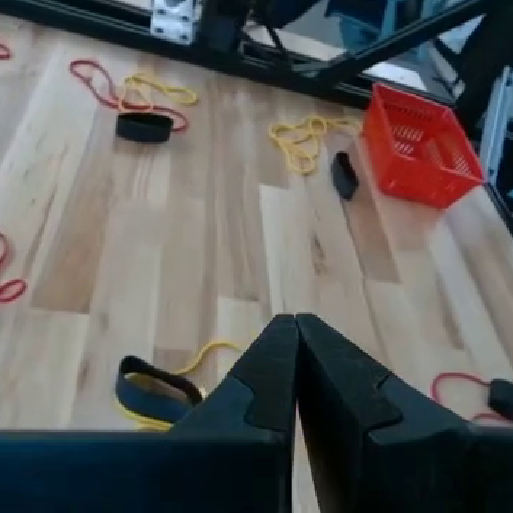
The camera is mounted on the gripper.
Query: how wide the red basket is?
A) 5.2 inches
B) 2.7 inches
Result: A
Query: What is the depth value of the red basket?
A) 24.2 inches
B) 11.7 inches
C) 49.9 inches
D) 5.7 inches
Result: A
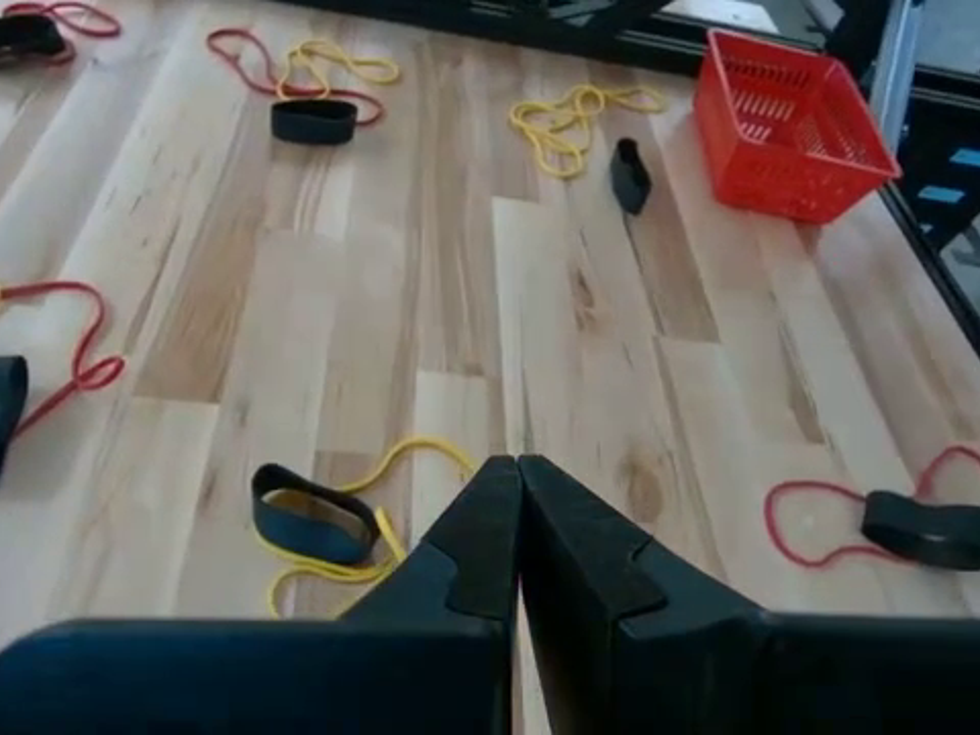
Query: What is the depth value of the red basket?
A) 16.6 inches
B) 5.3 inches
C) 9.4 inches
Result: A
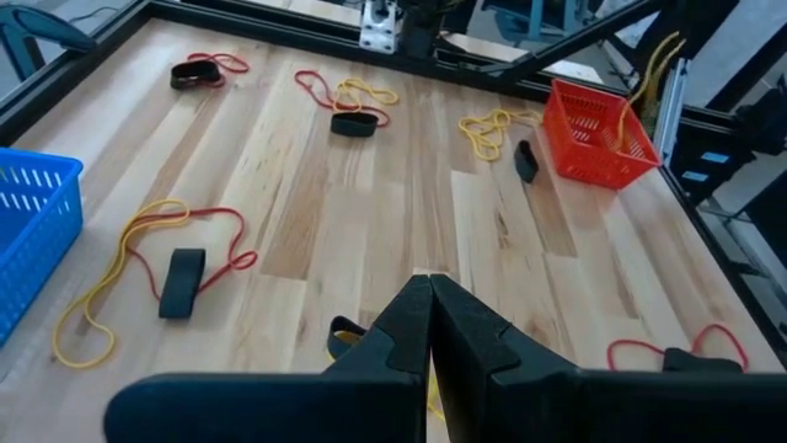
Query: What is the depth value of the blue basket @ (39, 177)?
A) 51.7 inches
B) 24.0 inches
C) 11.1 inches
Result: C
